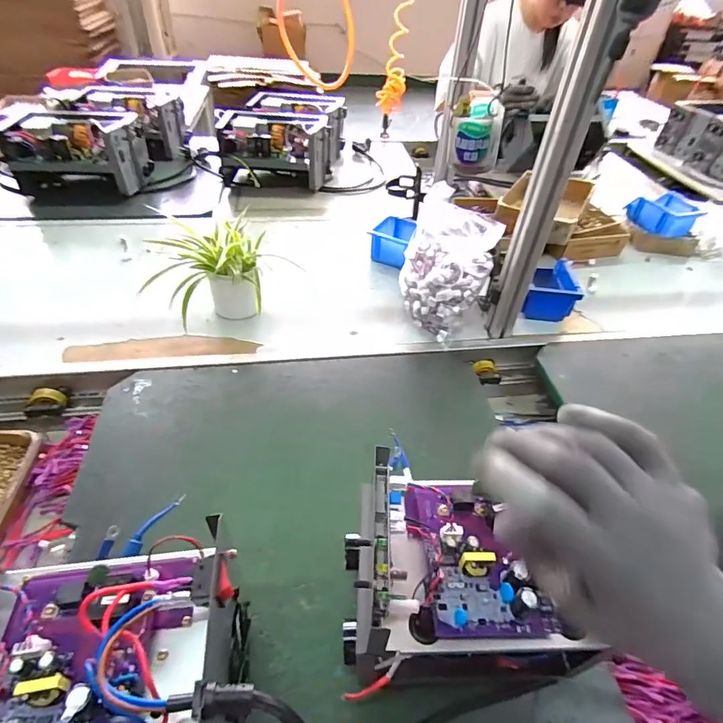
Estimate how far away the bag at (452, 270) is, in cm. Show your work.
Opposite edges: (471, 209), (427, 331)
Actual span ≈ 23.7 cm
Span in pixels = √((471 − 427)² + (331 − 209)²) = 130 px
Focal length ≈ 440 px
Distance from the camera = focal length × actual span ÷ span in pixels = 440 × 23.7 ÷ 130 = 80.2 cm
